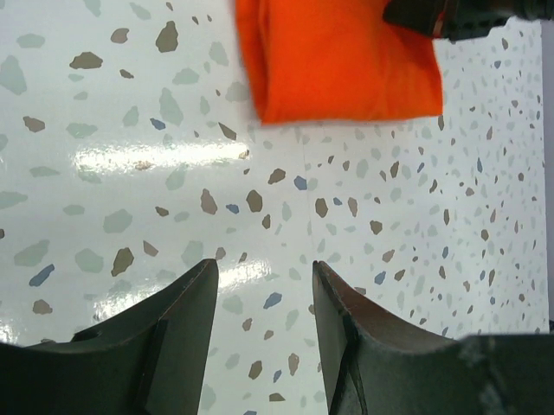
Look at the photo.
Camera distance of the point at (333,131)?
approximately 12.9 inches
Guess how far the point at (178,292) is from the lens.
approximately 4.0 inches
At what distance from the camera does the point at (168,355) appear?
approximately 3.2 inches
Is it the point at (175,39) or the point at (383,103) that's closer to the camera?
the point at (175,39)
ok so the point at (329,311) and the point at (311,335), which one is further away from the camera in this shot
the point at (311,335)
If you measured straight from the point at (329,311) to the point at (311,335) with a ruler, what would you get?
approximately 9.5 inches
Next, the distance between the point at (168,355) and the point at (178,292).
approximately 0.9 inches
